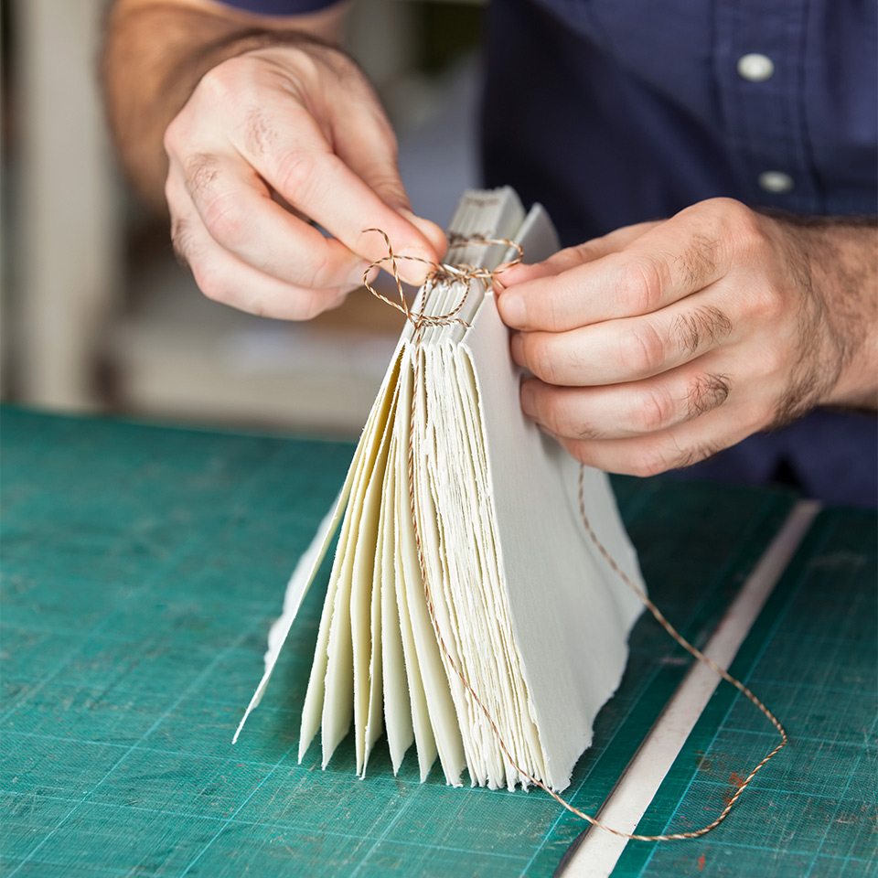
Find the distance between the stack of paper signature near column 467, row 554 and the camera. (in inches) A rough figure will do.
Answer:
21 in
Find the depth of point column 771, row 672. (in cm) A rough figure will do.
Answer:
62 cm
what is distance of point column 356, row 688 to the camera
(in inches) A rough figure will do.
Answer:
22 in
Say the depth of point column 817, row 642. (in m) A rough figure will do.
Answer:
0.64 m
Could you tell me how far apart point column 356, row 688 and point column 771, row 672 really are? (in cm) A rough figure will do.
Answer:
15 cm
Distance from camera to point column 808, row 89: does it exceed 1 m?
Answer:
no
